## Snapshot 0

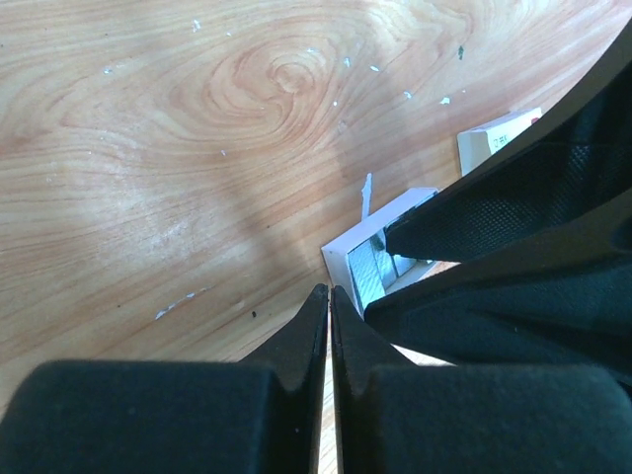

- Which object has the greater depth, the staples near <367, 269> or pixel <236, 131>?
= staples near <367, 269>
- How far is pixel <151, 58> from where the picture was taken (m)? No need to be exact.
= 0.11
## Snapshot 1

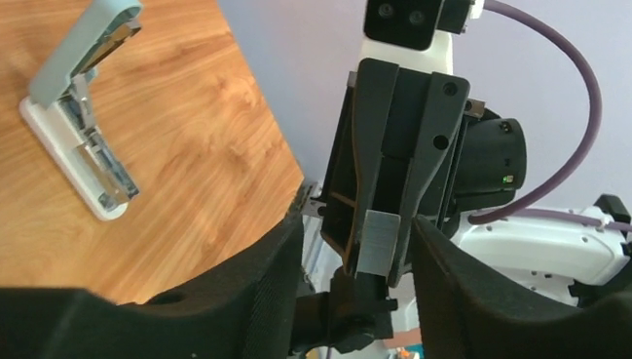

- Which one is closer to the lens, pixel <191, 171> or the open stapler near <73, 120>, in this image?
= open stapler near <73, 120>
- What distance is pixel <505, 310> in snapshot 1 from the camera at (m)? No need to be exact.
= 0.06
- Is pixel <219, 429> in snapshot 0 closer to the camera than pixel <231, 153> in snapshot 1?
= Yep.
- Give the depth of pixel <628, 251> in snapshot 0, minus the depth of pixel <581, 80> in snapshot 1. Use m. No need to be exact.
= -0.53
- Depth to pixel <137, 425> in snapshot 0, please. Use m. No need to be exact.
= 0.03
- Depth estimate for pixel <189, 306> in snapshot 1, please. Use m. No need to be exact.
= 0.07
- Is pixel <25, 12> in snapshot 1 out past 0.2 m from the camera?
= Yep.
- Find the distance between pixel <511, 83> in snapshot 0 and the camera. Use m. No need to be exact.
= 0.23
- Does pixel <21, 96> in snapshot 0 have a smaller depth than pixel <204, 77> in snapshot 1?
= Yep.
